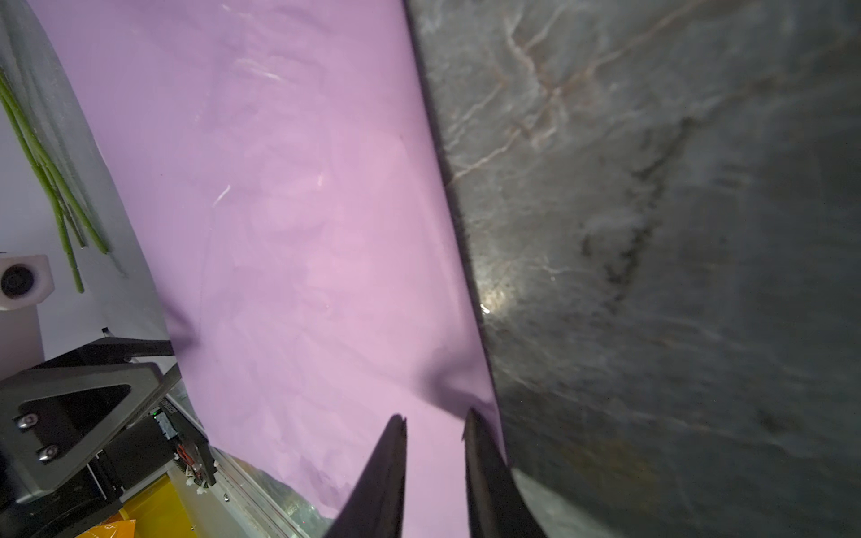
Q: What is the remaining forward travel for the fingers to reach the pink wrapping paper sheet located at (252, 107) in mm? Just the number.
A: 43
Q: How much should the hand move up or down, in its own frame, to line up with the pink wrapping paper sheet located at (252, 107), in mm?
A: 85 up
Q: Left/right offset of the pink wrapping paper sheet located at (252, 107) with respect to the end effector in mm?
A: 55 to the left
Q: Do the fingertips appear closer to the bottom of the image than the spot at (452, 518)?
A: no
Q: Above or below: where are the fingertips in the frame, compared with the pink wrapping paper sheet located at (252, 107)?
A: below
